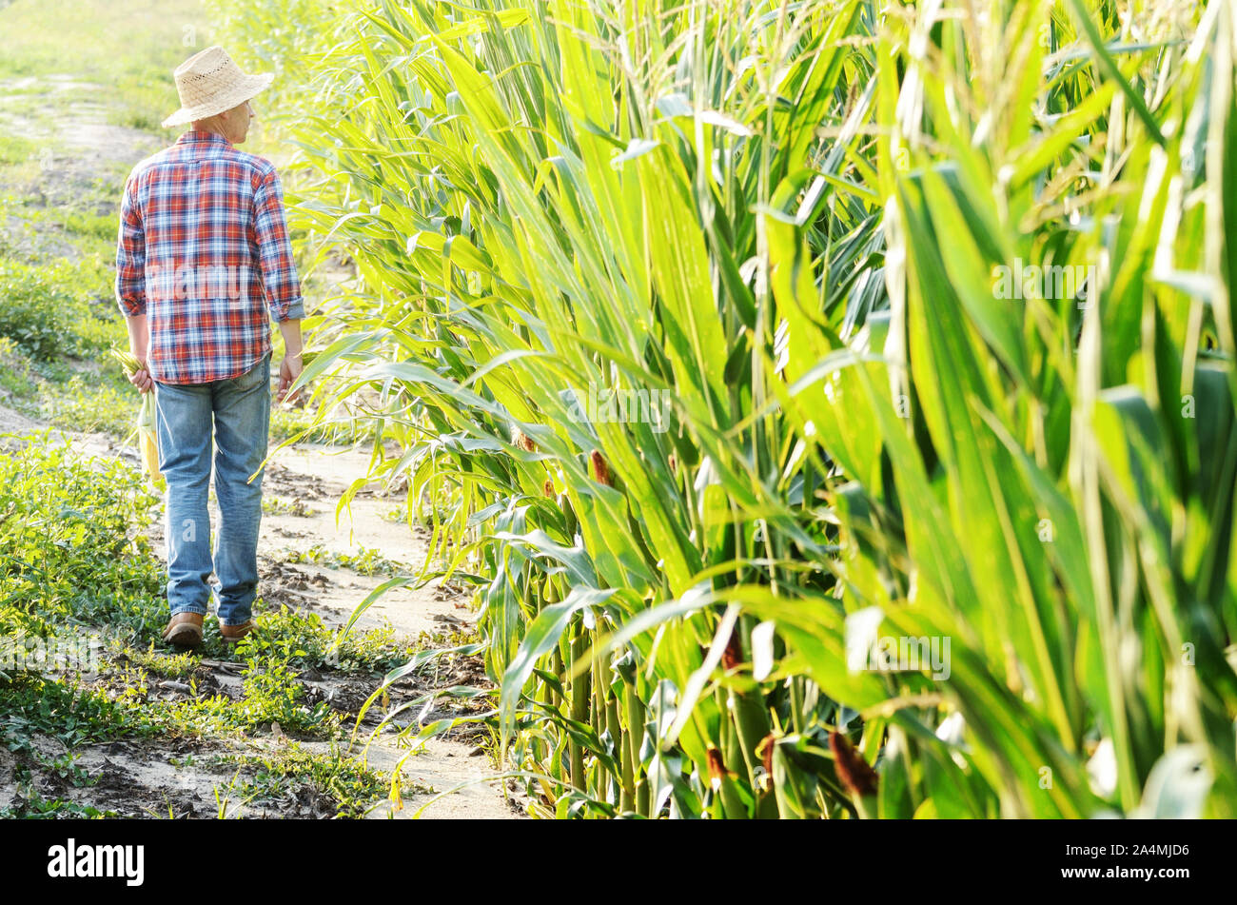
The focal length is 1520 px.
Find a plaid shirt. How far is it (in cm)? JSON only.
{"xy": [206, 257], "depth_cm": 462.2}
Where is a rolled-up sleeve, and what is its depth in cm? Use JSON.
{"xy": [276, 251], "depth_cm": 466.2}
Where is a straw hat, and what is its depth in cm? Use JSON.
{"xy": [211, 86], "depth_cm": 463.9}
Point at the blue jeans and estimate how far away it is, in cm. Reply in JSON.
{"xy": [230, 488], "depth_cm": 476.7}
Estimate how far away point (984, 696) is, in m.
2.360
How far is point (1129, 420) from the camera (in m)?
2.247
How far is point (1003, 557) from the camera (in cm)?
235.8
